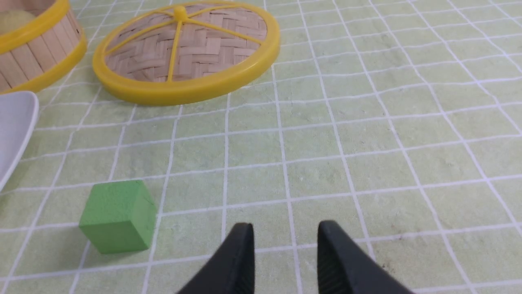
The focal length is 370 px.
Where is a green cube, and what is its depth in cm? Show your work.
Location: (118, 215)
Opposite edges: (79, 221), (155, 213)
Apparent size = √((155 - 79)² + (221 - 213)²) = 76 px
Physical size ≈ 5.1 cm
Depth = focal length · physical size / apparent size = 370 · 5.1 / 76 = 24.8 cm
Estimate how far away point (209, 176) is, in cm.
30.1
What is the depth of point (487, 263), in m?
0.22
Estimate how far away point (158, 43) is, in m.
0.42
